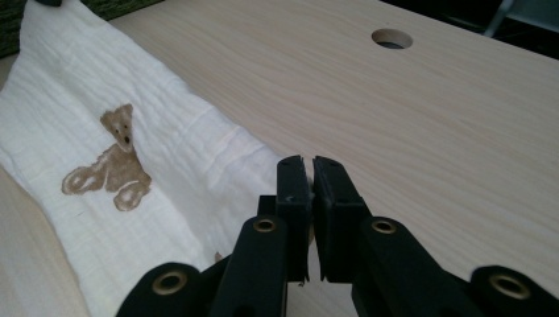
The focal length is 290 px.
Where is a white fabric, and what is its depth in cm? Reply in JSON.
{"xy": [85, 71], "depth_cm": 23.6}
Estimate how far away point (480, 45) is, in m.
0.319
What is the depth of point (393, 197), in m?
0.205
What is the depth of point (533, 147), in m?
0.230
